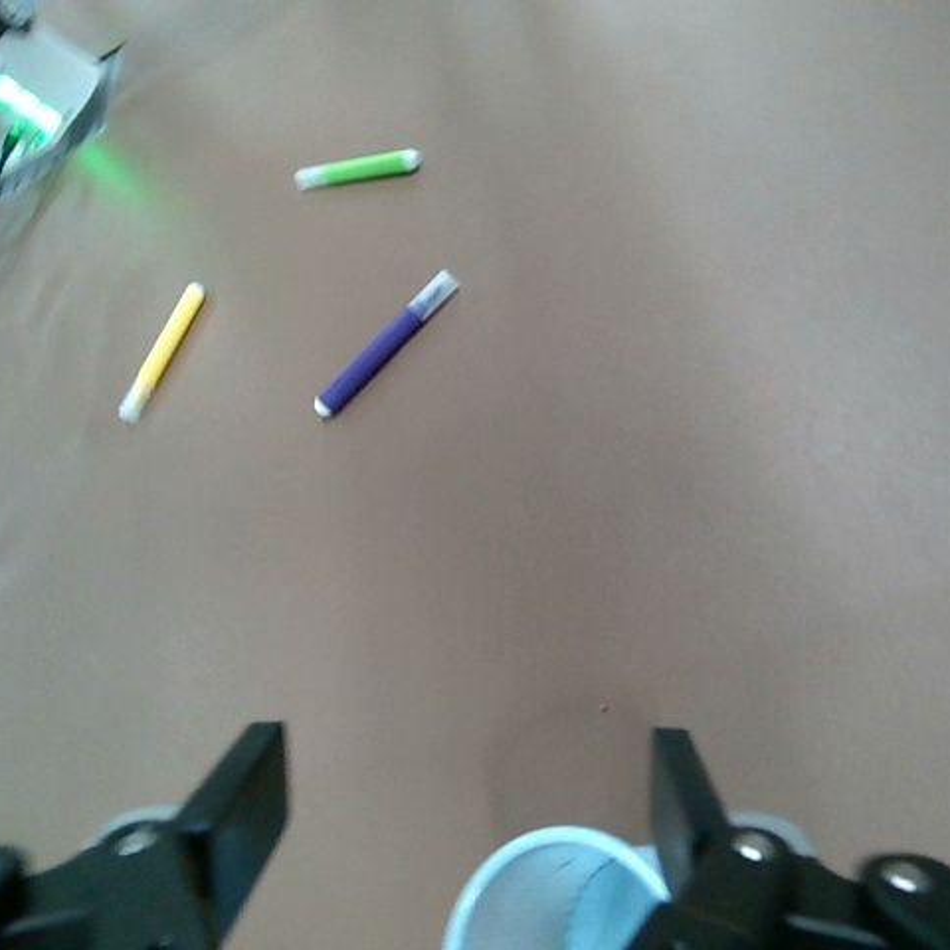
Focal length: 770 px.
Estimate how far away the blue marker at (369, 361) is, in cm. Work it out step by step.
Real span ≈ 13.4 cm
Opposite edges: (319, 414), (452, 275)
Apparent span = √((452 - 319)² + (414 - 275)²) = 192 px
Depth = focal length · real span / apparent span = 770 · 13.4 / 192 = 53.7 cm
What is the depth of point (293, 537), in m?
0.511
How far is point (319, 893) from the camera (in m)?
0.397
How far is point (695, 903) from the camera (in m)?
0.095
